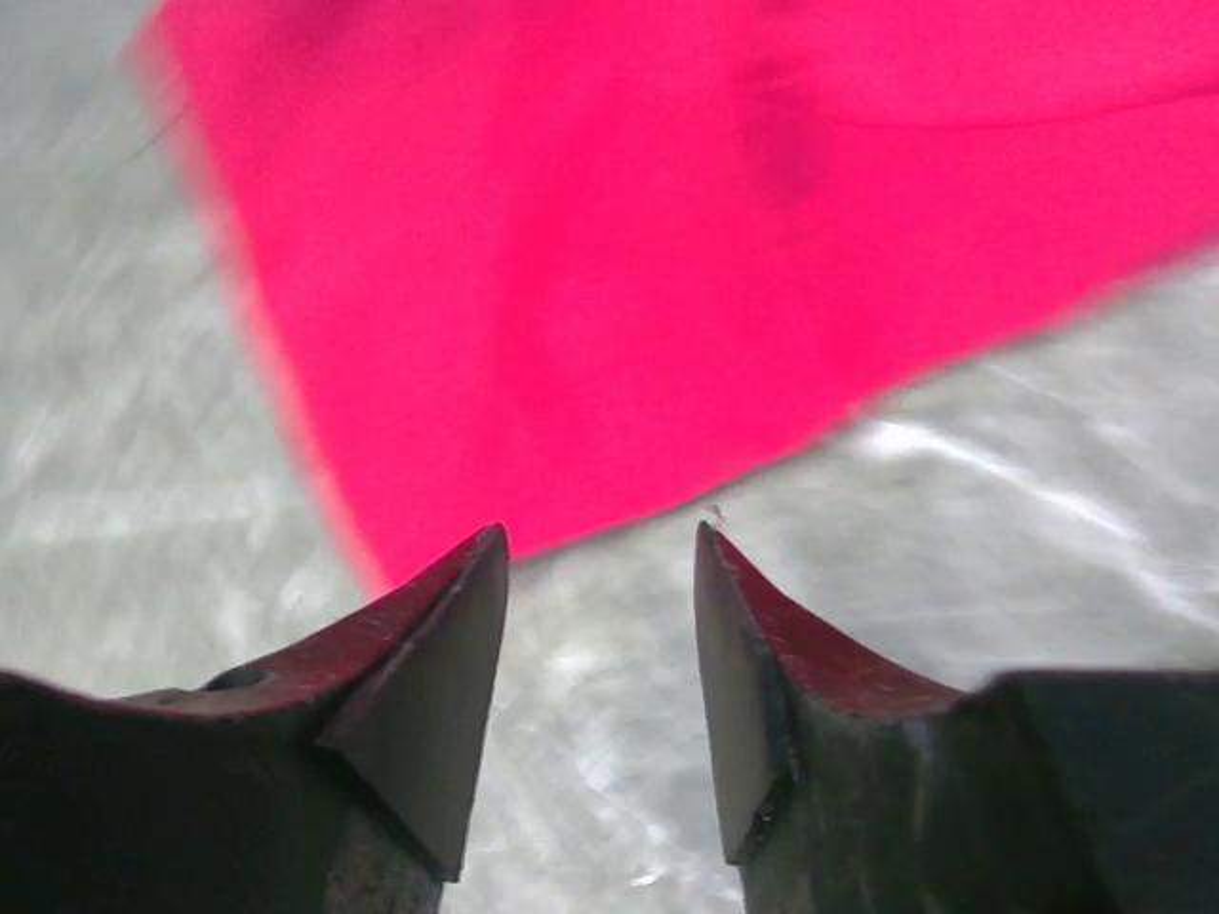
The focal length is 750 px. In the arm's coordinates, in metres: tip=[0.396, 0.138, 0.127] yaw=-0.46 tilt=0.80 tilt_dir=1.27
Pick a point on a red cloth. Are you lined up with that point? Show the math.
Red cloth: at (581, 256)
Going straight down, the gripper lands at: (659, 483)
Error right in the image ≈ -0.027 m
Error up in the image ≈ 0.076 m
Image right, in the arm's axes = (cos(yaw), sin(yaw)) = (cos(-0.46), sin(-0.46)) = (0.896, -0.444)
Image up, in the arm's axes = (-sin(yaw), cos(yaw)) = (0.444, 0.896)
Move = error right · image right + error up · image up = -0.027 · (0.896, -0.444) + 0.076 · (0.444, 0.896) = (0.010, 0.080) m
Goal = tip + move = (0.396, 0.138) + (0.010, 0.080) = (0.406, 0.218) m
Length of the move = √(0.010² + 0.080²) = 0.081 m
Lined up (within 0.02 m)? 0.081 ≥ 0.02, so no
